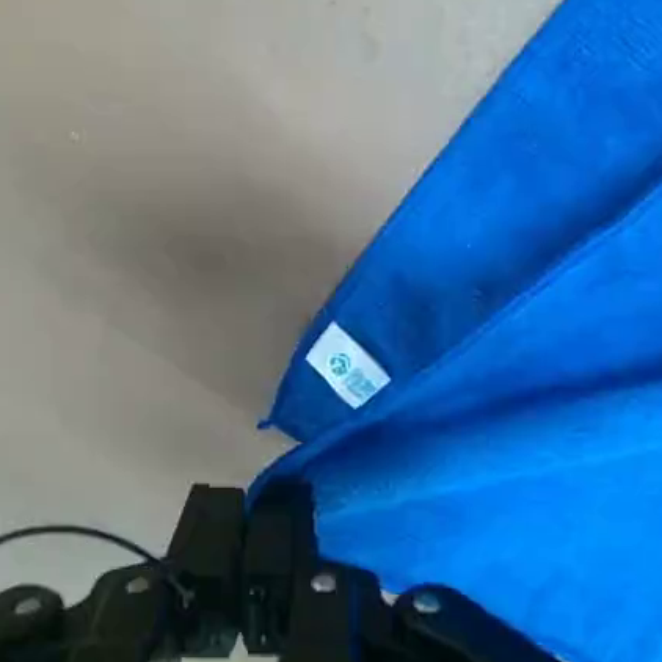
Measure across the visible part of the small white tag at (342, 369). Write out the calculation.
Real span ≈ 2.2 cm
Opposite edges: (328, 384), (363, 348)
Span in the image = sqrt((363 - 328)^2 + (384 - 348)^2) = 50 px
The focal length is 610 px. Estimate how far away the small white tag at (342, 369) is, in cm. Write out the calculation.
Depth = focal length * real span / span in the image = 610 * 2.2 / 50 = 26.8 cm
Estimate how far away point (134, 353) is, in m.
0.278
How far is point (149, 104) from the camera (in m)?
0.242
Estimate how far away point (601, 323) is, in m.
0.228
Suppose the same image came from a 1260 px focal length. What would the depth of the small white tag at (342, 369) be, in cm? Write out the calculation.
Depth = focal length * real span / span in the image = 1260 * 2.2 / 50 = 55.4 cm
